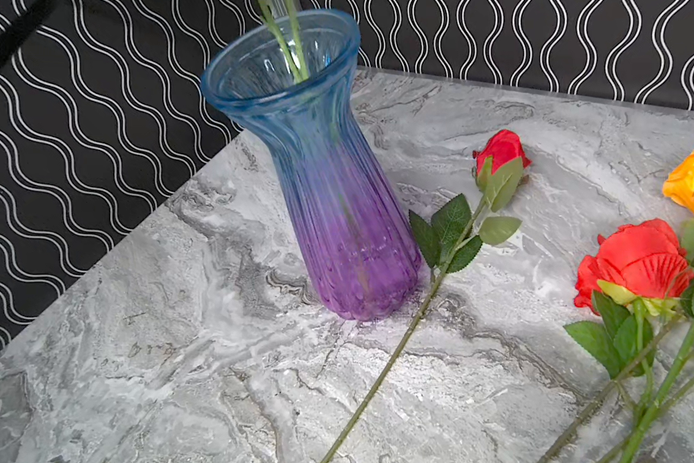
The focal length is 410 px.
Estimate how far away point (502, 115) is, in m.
0.527
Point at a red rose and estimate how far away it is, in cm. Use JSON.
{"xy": [638, 261], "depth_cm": 30.6}
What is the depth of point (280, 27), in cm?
27.7
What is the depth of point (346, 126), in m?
0.267
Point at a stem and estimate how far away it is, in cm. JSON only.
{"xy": [467, 230], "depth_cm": 41.0}
